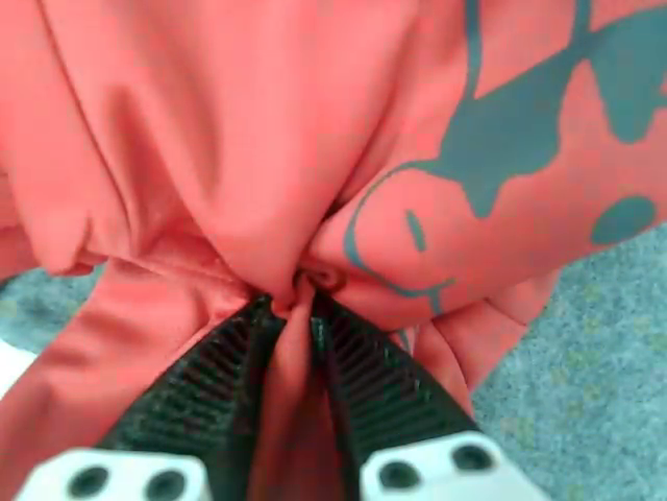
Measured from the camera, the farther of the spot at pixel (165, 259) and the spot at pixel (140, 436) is the spot at pixel (165, 259).
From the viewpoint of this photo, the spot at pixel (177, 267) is twelve centimetres away.
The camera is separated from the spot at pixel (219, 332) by eleven centimetres.
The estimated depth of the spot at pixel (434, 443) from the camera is eight centimetres.
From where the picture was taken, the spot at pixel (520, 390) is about fourteen centimetres away.
